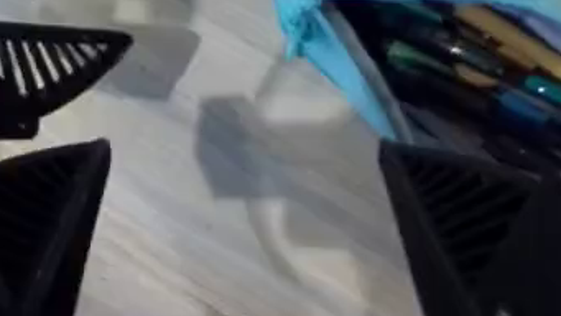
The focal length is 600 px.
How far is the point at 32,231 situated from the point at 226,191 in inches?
9.06

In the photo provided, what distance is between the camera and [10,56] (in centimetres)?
22.8

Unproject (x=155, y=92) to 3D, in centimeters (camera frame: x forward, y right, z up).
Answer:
(36.8, -7.8, 4.0)

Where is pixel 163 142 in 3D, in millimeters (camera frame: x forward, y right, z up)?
(374, -73, 10)

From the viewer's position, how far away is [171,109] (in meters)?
0.368

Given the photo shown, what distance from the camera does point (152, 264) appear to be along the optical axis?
39.3 cm

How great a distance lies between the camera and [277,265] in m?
0.379

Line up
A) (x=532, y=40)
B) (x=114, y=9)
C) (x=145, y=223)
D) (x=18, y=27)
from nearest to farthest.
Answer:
(x=18, y=27) → (x=532, y=40) → (x=114, y=9) → (x=145, y=223)

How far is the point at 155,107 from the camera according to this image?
370 mm

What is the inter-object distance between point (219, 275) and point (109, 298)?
0.261 feet

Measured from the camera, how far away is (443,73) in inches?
11.88

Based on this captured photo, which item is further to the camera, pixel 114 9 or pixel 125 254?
pixel 125 254

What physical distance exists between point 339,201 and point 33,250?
24.2 cm

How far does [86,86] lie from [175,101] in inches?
4.58

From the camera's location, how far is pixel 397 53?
305 mm

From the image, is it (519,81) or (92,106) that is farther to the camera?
(92,106)

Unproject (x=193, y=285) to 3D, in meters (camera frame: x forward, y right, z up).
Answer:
(0.391, -0.056, -0.081)

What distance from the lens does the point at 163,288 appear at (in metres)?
0.395

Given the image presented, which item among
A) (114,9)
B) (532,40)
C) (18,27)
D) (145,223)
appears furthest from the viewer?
(145,223)

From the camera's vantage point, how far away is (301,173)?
364mm

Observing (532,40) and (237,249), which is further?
(237,249)

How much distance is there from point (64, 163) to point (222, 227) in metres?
0.219

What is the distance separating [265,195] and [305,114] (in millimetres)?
56
